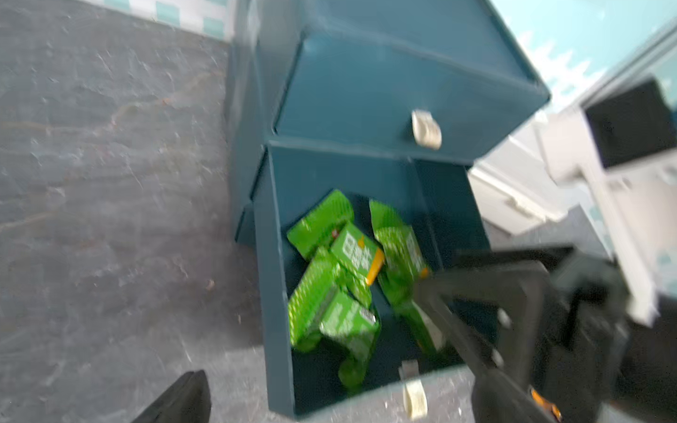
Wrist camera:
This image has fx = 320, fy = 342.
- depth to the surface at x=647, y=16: 58.3 cm
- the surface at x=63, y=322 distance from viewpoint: 23.1 cm
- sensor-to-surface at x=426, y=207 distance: 32.2 cm
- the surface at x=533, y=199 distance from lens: 43.8 cm
